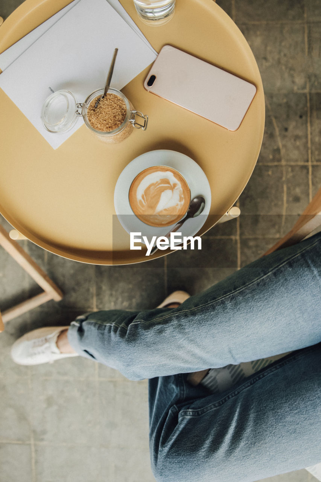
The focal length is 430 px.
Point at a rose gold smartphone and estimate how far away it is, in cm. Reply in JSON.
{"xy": [200, 87], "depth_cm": 65.9}
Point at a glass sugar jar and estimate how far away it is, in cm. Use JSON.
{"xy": [94, 118], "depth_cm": 62.7}
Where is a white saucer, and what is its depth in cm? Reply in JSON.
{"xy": [171, 162], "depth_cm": 65.3}
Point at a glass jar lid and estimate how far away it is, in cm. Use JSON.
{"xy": [60, 112], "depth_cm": 65.2}
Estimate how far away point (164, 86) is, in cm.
66.1
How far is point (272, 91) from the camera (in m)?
1.01
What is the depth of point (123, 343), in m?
0.71
